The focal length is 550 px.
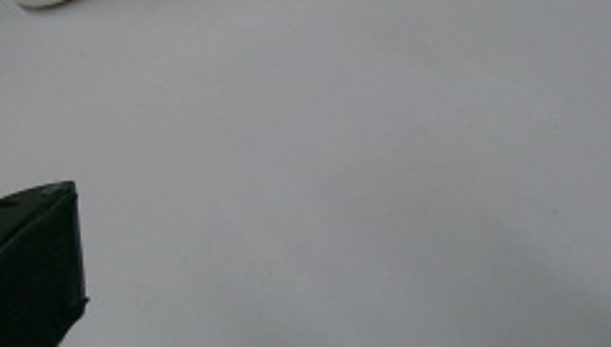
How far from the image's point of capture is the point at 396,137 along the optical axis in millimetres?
231

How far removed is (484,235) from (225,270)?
92 mm

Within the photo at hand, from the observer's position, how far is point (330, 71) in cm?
27.0

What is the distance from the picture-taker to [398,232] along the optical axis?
19.8 cm

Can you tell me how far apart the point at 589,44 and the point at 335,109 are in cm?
12.4

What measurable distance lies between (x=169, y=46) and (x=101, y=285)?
0.155 metres

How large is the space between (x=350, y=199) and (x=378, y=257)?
0.029m

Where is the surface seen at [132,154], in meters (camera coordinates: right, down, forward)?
(-0.079, -0.009, 0.248)

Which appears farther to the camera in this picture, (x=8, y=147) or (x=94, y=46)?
(x=94, y=46)

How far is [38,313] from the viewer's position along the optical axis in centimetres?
7.4

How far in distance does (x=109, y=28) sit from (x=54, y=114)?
7.9 centimetres

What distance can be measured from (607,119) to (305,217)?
12.7 cm

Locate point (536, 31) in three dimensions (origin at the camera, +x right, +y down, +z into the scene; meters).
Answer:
(0.114, -0.070, 0.270)

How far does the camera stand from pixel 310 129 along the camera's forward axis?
0.793 ft

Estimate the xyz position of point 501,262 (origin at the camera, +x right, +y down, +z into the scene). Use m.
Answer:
(0.065, 0.029, 0.183)

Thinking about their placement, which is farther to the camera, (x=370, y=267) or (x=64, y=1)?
(x=64, y=1)

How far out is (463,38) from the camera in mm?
273

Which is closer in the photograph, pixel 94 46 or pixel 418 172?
pixel 418 172

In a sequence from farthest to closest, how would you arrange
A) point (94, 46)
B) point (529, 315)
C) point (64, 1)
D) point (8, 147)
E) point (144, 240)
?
point (64, 1) → point (94, 46) → point (8, 147) → point (144, 240) → point (529, 315)

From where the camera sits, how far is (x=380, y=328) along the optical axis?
0.173m

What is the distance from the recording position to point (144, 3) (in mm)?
346

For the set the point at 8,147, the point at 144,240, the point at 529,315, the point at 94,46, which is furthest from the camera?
the point at 94,46

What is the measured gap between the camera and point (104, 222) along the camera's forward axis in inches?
8.74
